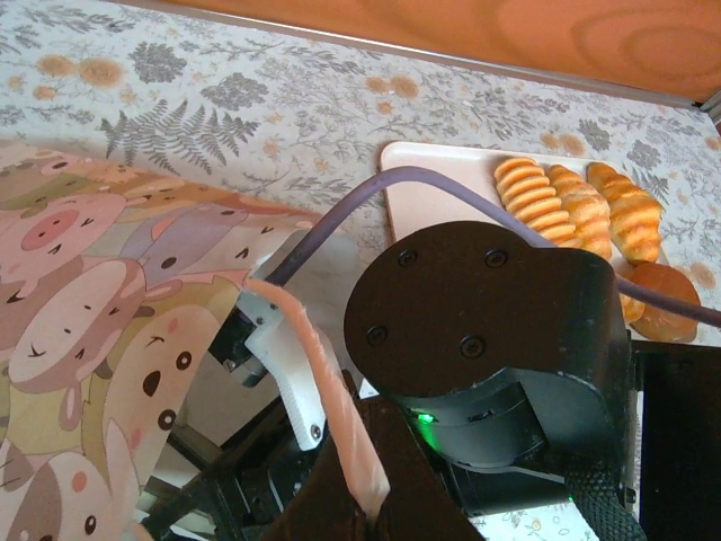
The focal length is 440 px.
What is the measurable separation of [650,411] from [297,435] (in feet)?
0.44

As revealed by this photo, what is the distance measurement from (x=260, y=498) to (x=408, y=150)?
44.2 centimetres

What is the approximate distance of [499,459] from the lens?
0.13 m

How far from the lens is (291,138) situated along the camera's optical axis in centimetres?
49.2

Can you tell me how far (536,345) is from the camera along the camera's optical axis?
0.323 feet

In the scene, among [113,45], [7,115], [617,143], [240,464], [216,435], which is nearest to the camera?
[240,464]

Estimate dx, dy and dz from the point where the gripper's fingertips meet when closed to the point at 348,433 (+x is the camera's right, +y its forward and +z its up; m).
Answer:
(-0.004, -0.021, 0.005)

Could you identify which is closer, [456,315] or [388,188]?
[456,315]

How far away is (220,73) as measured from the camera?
503 mm

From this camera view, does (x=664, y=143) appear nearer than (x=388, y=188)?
No

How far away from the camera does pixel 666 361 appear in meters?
0.16

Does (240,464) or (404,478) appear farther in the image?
(240,464)

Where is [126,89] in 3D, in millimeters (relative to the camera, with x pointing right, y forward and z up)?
(-247, 458, 189)

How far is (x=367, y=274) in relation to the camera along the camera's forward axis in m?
0.14

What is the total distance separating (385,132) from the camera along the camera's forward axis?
21.17 inches

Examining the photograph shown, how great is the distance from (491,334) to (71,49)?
549 millimetres

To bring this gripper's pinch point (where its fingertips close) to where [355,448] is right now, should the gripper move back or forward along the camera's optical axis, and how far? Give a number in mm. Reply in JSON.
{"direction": "back", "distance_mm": 26}

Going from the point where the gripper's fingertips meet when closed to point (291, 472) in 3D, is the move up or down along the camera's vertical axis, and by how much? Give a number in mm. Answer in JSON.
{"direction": "down", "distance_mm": 47}

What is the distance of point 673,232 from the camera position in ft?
2.01

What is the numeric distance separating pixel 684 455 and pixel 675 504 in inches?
0.59

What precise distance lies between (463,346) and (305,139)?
1.422 ft

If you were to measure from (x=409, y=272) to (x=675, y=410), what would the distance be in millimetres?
105

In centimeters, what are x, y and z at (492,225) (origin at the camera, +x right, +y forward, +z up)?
(3.8, 12.6, 1.2)

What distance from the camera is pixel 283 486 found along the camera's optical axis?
165mm

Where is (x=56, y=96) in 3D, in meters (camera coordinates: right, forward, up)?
(-0.302, 0.431, 0.172)

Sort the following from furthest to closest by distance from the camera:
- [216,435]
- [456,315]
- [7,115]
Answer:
[7,115] → [216,435] → [456,315]

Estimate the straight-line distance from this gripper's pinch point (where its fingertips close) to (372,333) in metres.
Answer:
0.03
